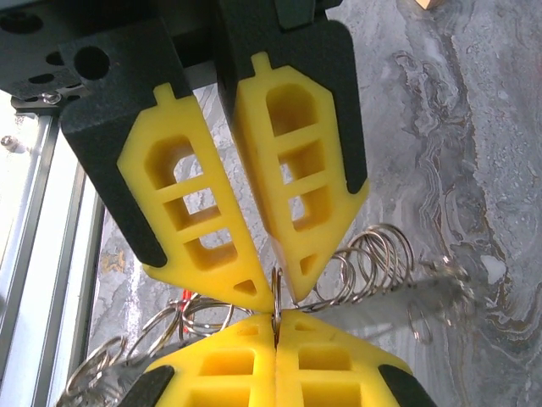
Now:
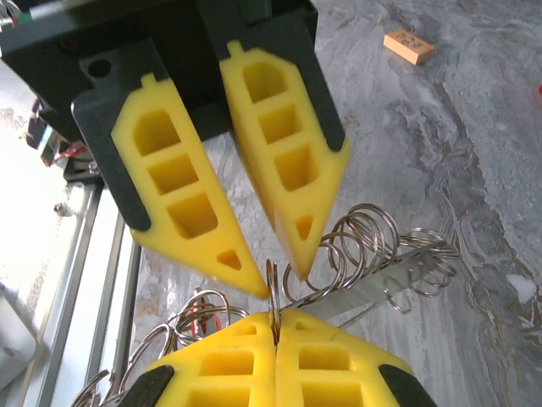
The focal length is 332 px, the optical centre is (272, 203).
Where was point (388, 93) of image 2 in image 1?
[391, 41]
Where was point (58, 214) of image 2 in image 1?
[8, 149]
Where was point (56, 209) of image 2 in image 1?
[4, 142]
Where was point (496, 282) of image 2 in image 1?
[470, 262]
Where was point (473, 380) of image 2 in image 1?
[433, 353]
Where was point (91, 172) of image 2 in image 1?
[46, 102]
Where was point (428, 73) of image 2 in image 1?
[437, 21]
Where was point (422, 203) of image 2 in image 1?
[410, 172]
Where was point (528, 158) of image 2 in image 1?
[523, 133]
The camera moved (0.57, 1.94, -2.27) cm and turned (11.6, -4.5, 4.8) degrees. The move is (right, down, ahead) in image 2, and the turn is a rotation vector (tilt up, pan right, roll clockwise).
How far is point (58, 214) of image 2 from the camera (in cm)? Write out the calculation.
Match in image 1: (8, 149)
Lens distortion: small
With the camera's turn undone = (8, 149) rotated by (-11.6, 4.5, -4.8) degrees = (49, 238)
Shift in y = 238 - 214 = 24 px
Pixels from centre = 238 - 203 = 35 px
Depth = (focal length · move down - pixels from centre · move ahead) / shift = (332 · 1.94 - 35 · (-2.27)) / 24 = (644.08 - (-79.45)) / 24 = 723.53 / 24 = 30.1 cm
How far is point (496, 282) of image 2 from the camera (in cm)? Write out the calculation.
Match in image 1: (470, 262)
Lens distortion: small
With the camera's turn undone = (470, 262) rotated by (-11.6, 4.5, -4.8) degrees = (528, 320)
Shift in y = 320 - 282 = 38 px
Pixels from centre = 320 - 203 = 117 px
Depth = (focal length · move down - pixels from centre · move ahead) / shift = (332 · 1.94 - 117 · (-2.27)) / 38 = (644.08 - (-265.59)) / 38 = 909.67 / 38 = 23.9 cm
